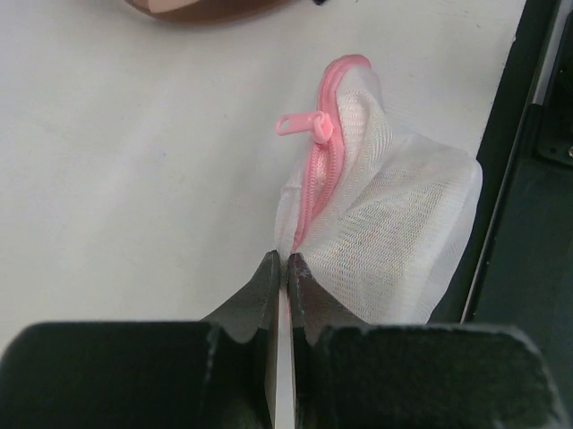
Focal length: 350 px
the spot at pixel (533, 243) to the spot at pixel (220, 244) straight line (inches):
11.6
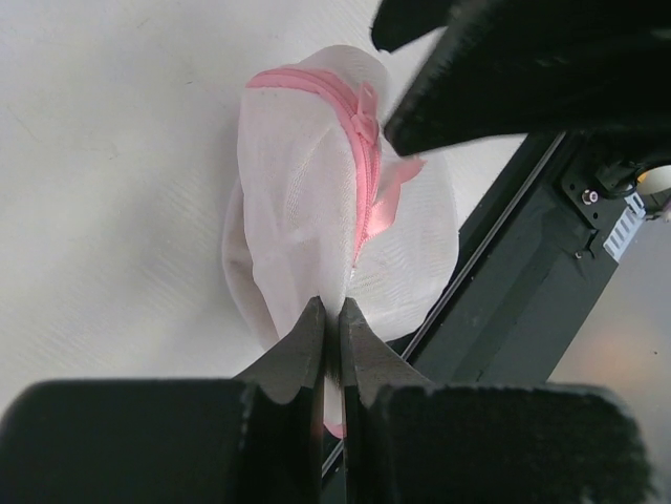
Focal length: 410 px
the spot at pixel (483, 179) to the spot at pixel (571, 138) straight line (inches):
4.3
